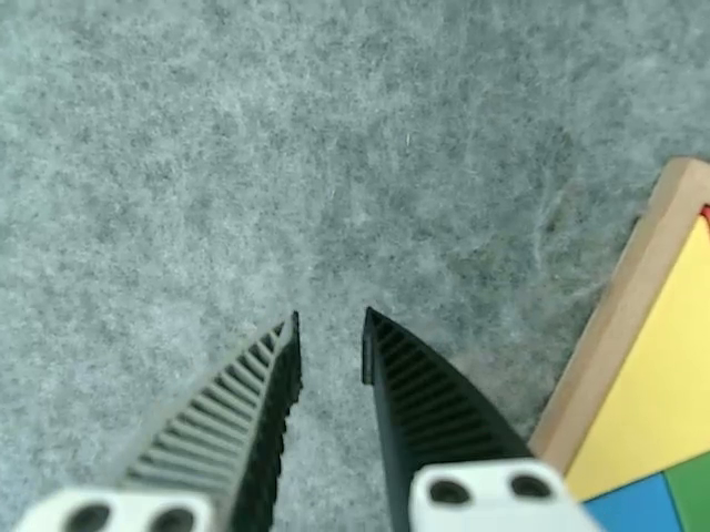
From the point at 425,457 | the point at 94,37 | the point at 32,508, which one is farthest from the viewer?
the point at 32,508

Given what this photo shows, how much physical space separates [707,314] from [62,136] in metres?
0.171

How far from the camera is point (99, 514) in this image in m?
0.070

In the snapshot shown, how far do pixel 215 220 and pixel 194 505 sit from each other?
7.5 centimetres

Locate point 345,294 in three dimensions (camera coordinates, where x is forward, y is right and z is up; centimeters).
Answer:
(13.5, 0.1, -0.9)

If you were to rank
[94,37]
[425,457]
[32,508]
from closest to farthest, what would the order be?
[425,457] → [94,37] → [32,508]

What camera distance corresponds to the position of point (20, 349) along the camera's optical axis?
13.5 cm

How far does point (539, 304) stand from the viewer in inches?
5.39

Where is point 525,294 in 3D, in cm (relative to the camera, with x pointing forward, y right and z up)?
(13.6, 4.9, -0.9)

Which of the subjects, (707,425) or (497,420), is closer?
(497,420)

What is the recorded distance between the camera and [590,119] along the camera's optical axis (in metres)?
0.130

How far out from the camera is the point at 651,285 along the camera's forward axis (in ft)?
0.433

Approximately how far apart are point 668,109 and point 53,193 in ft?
0.518

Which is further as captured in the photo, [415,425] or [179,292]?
[179,292]

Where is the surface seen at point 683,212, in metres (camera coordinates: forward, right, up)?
(0.129, 0.087, 0.012)

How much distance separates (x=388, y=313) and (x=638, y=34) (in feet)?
0.310

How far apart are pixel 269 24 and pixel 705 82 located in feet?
0.368

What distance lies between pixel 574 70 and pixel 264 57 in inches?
3.06

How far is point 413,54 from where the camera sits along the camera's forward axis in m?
0.127

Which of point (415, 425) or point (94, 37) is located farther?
point (94, 37)

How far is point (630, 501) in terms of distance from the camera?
141 mm

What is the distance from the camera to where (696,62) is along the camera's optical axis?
0.421 feet

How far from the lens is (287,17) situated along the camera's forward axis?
0.411 feet
